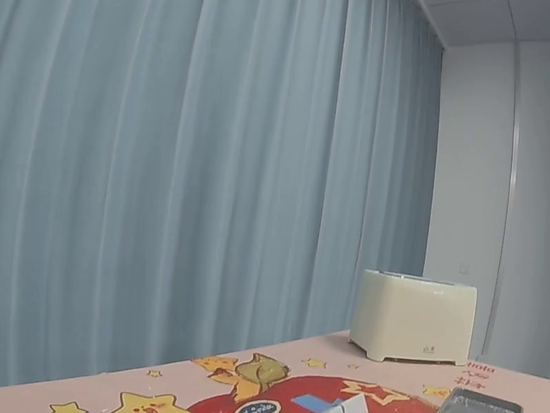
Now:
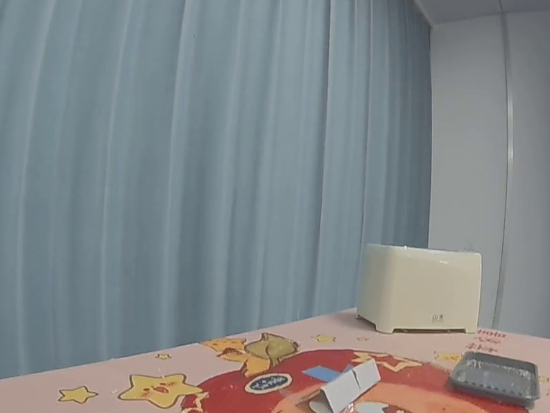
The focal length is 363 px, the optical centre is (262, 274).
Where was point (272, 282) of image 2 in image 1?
[266, 295]
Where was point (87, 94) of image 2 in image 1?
[96, 95]
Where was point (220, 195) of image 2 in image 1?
[222, 205]
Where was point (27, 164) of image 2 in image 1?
[30, 162]
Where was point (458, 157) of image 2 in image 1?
[460, 181]
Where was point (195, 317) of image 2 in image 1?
[186, 327]
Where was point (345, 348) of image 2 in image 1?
[335, 375]
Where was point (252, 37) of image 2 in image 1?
[266, 49]
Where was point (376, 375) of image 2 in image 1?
[364, 408]
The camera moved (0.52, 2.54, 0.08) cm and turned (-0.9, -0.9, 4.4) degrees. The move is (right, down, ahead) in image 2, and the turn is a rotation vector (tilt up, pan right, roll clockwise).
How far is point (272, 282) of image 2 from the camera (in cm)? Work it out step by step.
Match in image 1: (266, 295)
Lens distortion: small
Without the rotation = (266, 295) rotated by (0.9, 0.9, -4.4) degrees = (273, 289)
Parallax in y = 289 - 282 = 7 px, too small to triangulate
Depth ~ 134.8 cm
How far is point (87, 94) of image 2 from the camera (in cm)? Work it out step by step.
Match in image 1: (96, 95)
Lens distortion: too large to triangulate
Depth ~ 77.8 cm
